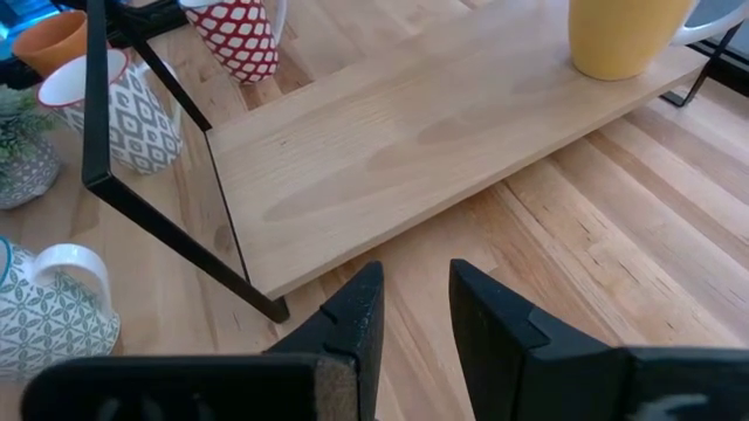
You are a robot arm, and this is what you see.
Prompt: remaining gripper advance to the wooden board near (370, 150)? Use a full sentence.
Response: Moving straight along its axis, the tool tip reaches the level of the wooden board near (370, 150) after 0.218 metres.

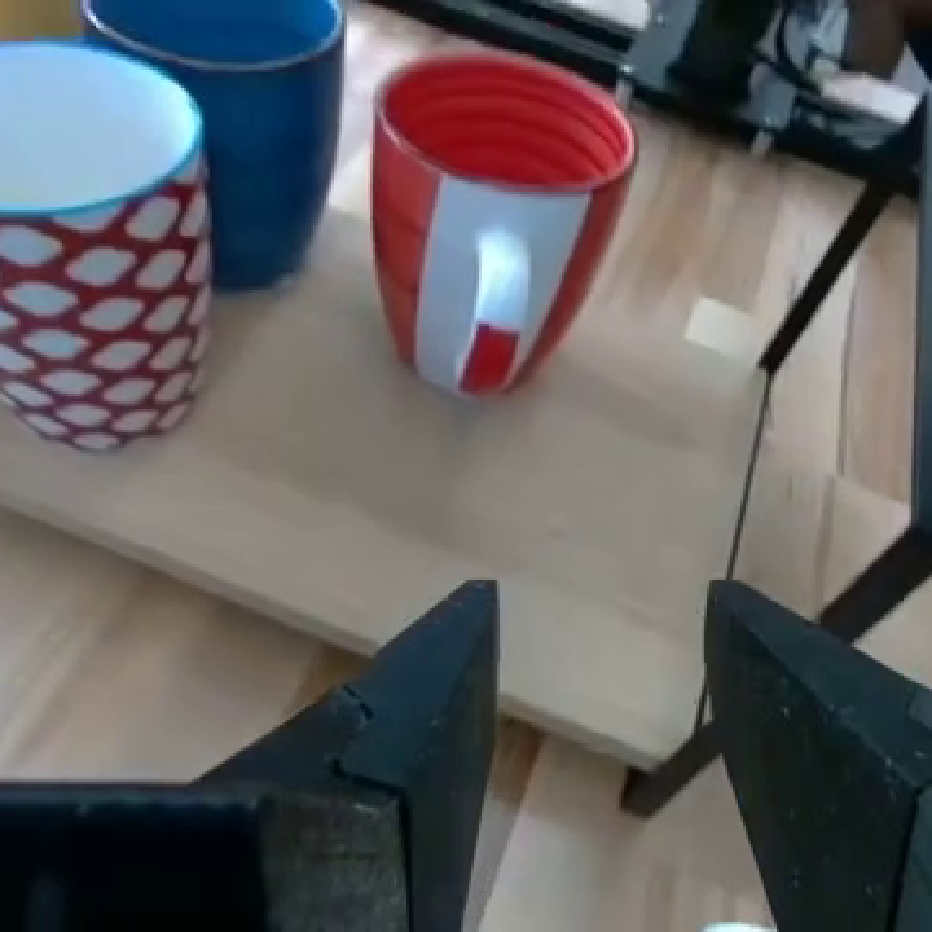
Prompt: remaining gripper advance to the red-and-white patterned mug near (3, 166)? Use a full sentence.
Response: Moving straight along its axis, the tool tip reaches the level of the red-and-white patterned mug near (3, 166) after 0.143 metres.

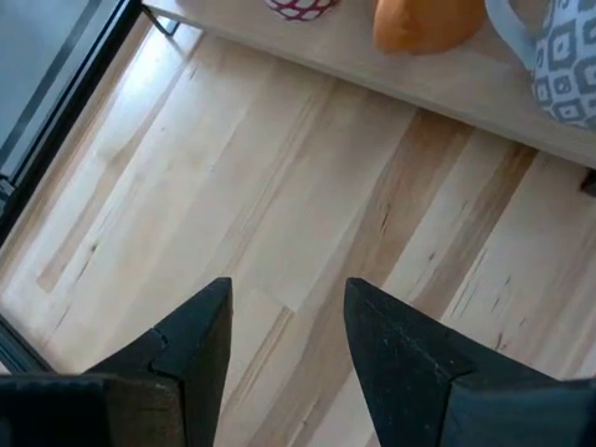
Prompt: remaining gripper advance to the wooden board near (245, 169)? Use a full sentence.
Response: Moving straight along its axis, the tool tip reaches the level of the wooden board near (245, 169) after 0.256 metres.

